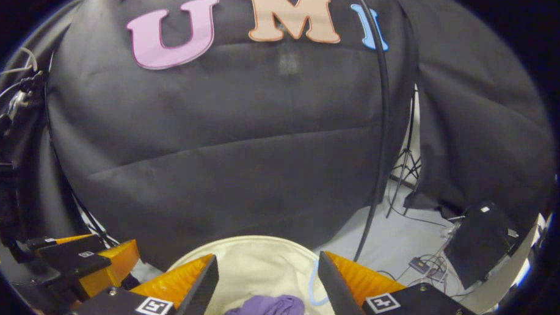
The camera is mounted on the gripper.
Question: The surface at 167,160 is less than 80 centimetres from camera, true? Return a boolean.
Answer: true

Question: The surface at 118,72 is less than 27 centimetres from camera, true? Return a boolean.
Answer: false

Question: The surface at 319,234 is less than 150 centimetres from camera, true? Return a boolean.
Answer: true

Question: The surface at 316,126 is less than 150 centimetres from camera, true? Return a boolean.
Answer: true

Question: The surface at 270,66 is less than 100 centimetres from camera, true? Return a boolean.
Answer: true

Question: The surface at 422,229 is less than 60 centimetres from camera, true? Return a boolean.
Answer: false

